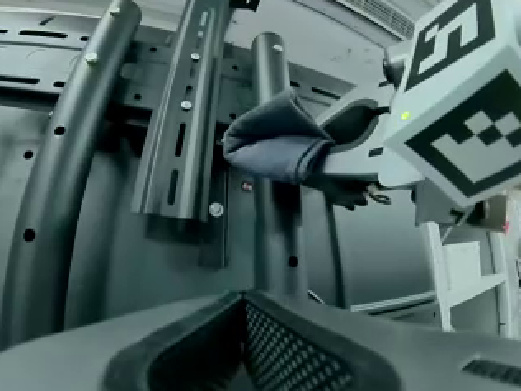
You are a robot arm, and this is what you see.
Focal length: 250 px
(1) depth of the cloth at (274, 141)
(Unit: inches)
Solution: That's 7.1 inches.
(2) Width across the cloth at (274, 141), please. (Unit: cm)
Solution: Approximately 6.3 centimeters.
